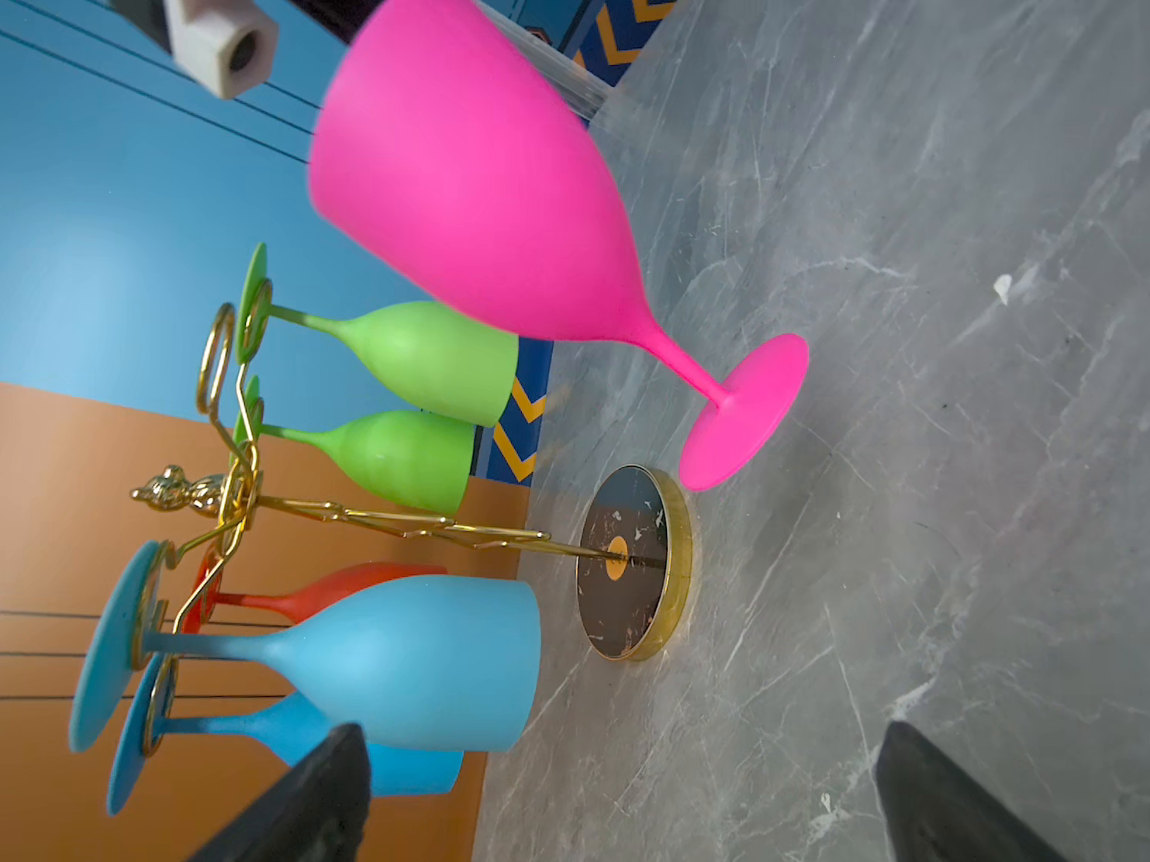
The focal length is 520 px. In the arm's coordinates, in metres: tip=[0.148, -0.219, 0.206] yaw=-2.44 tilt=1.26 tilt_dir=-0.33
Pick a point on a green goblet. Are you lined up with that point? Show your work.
Green goblet: at (443, 360)
Where the gripper would land if it went straight down: (1076, 753)
Error right in the picture ≈ -0.222 m
Error up in the picture ≈ 0.228 m
Picture right, in the arm's axes = (cos(yaw), sin(yaw)) = (cos(-2.44), sin(-2.44)) = (-0.764, -0.645)
Picture up, in the arm's axes = (-sin(yaw), cos(yaw)) = (0.645, -0.764)
Move = error right × picture right + error up × picture up = -0.222 × (-0.764, -0.645) + 0.228 × (0.645, -0.764) = (0.317, -0.031) m
Target = tip + move = (0.148, -0.219) + (0.317, -0.031) = (0.465, -0.250) m
Length of the move = √(0.317² + (-0.031)²) = 0.319 m
Lined up (within 0.02 m)? 0.319 ≥ 0.02, so no
